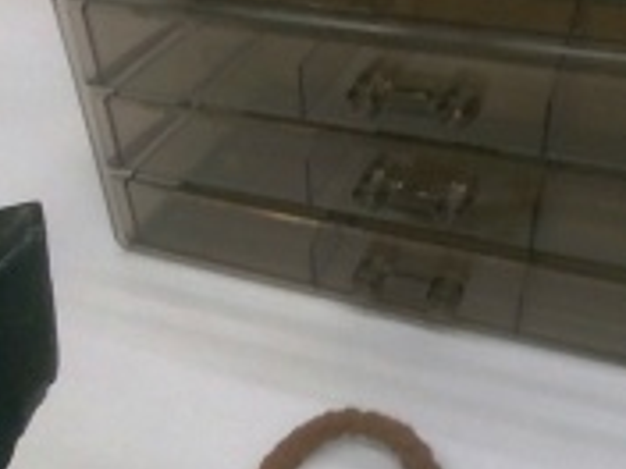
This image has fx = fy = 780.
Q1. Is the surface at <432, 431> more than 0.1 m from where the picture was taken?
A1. yep

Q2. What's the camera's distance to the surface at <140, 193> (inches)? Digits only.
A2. 11.0

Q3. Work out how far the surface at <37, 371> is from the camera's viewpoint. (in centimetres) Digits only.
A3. 8.4

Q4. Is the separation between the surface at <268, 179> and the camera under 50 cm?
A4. yep

